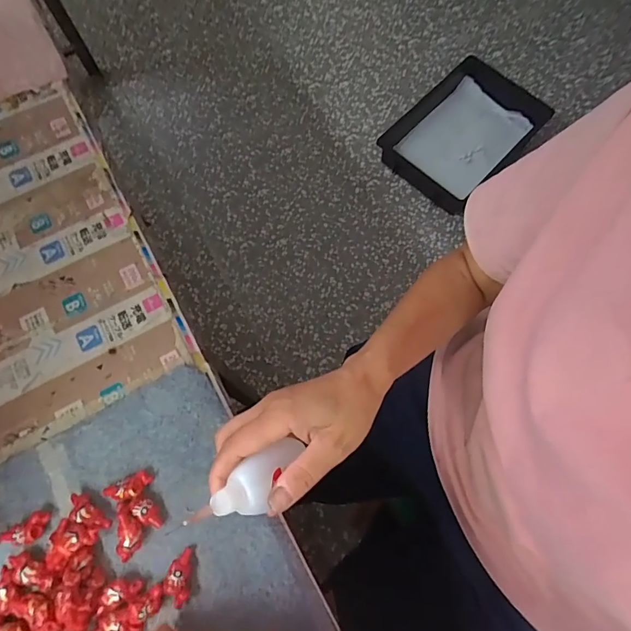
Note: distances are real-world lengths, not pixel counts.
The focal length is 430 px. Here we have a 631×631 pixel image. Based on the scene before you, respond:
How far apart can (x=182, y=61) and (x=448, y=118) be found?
33.25 inches

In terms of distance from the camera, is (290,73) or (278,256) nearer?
(278,256)

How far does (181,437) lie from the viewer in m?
0.362

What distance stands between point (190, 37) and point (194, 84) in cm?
21.5

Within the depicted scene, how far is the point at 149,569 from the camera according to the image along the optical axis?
33.2cm

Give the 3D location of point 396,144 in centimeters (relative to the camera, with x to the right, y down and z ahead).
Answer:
(22.6, -48.0, 121.7)

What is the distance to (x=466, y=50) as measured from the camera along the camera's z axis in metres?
1.323

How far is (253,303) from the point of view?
113.7cm

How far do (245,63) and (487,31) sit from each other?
2.477 ft

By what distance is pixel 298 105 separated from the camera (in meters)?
1.298

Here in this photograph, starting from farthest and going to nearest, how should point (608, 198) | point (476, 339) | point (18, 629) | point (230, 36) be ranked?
1. point (230, 36)
2. point (476, 339)
3. point (18, 629)
4. point (608, 198)

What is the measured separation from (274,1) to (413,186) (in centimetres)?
80.2

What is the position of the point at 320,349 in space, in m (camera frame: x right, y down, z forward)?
(0.013, 0.087, 1.105)

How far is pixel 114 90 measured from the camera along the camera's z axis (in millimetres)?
1321

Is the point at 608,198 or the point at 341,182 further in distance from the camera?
the point at 341,182

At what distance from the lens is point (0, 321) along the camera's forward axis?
1.281 ft

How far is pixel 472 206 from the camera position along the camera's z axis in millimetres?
395

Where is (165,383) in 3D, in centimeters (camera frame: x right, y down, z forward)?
(-12.9, 5.8, 37.3)

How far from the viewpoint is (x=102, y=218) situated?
42.1 cm

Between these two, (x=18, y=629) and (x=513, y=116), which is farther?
(x=513, y=116)

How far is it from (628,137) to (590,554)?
0.822 feet

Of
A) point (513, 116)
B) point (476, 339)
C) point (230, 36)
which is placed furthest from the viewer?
point (230, 36)

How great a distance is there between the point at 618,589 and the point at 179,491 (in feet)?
0.986
